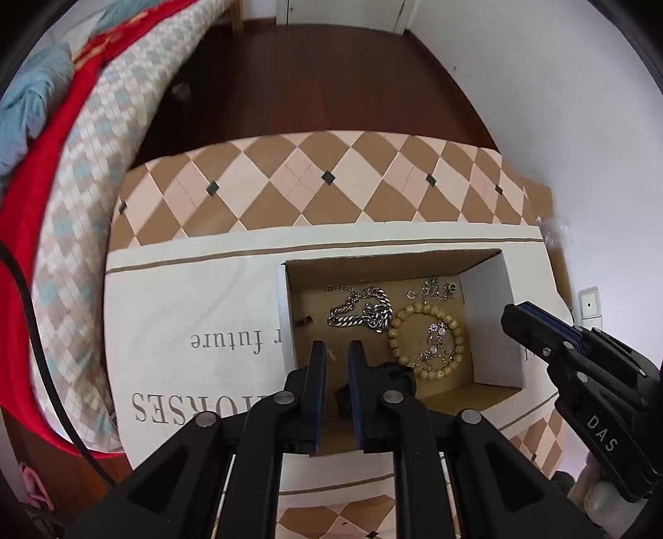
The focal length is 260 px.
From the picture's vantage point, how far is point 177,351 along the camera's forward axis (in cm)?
18.9

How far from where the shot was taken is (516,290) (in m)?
0.251

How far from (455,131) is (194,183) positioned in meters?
1.159

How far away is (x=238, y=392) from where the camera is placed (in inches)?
7.46

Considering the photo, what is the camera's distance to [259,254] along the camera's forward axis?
219 millimetres

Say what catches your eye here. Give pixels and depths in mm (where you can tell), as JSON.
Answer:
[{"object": "cloth", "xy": [199, 299], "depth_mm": 202}, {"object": "silver chain", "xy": [361, 311]}, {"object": "open white cardboard box", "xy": [493, 315], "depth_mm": 191}, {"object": "wooden bead bracelet", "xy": [427, 340]}, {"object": "black cable", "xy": [35, 337]}]

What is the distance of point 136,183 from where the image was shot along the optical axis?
21.7 cm

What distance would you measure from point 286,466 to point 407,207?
0.909 ft

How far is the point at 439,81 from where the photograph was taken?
3.430 feet

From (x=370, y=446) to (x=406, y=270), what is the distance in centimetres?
15.6

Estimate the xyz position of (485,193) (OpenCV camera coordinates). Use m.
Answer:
(0.200, -0.116, 0.278)

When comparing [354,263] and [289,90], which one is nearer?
[354,263]

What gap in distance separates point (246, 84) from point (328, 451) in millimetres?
1270

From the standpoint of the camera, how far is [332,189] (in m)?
0.243

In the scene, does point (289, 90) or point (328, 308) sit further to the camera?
point (289, 90)

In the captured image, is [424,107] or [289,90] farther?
[424,107]

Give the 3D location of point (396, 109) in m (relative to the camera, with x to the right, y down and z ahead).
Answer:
(0.274, -0.745, 0.898)

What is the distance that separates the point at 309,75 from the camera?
2.923 ft
